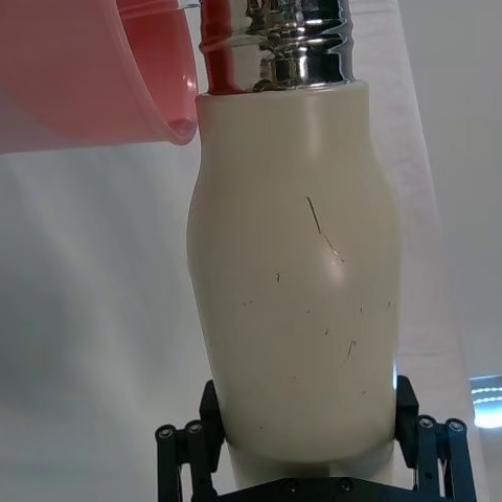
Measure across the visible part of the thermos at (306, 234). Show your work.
Actual size ≈ 5.9 cm
Opposite edges: (187, 234), (398, 234)
Size in the image = 398 - 187 = 211 px
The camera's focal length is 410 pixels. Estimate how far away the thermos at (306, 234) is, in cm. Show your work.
Distance from the camera = focal length · actual size / size in the image = 410 · 5.9 / 211 = 11.5 cm
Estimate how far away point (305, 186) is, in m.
0.102
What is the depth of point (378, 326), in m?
0.122
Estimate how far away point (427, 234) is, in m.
0.570
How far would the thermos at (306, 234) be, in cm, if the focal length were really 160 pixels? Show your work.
Distance from the camera = focal length · actual size / size in the image = 160 · 5.9 / 211 = 4.5 cm
